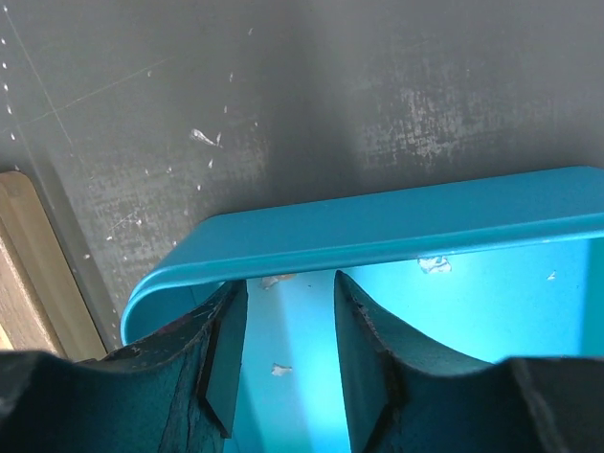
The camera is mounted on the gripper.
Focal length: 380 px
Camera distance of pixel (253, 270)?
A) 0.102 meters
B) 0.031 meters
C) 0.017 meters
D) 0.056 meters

A) 0.102 meters

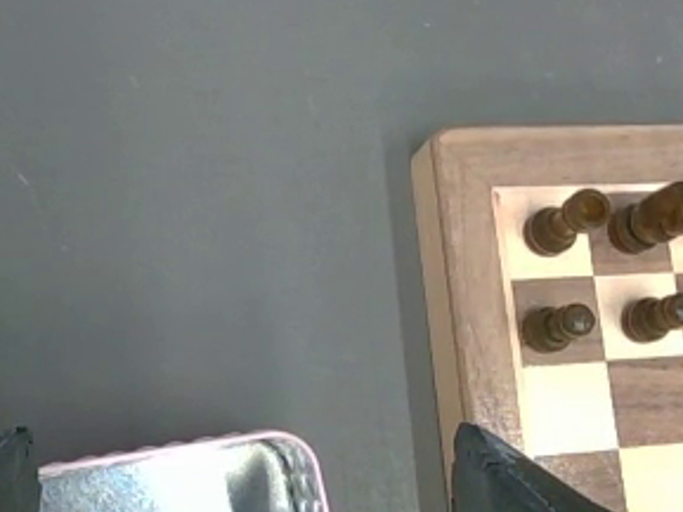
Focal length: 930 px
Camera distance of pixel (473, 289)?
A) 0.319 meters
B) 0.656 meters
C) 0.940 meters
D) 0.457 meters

A) 0.319 meters

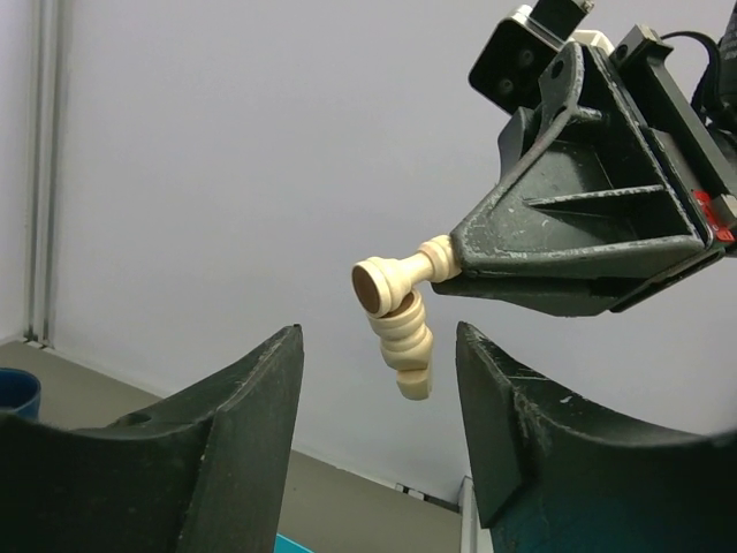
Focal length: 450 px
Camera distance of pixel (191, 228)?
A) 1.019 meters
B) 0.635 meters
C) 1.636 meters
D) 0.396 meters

B) 0.635 meters

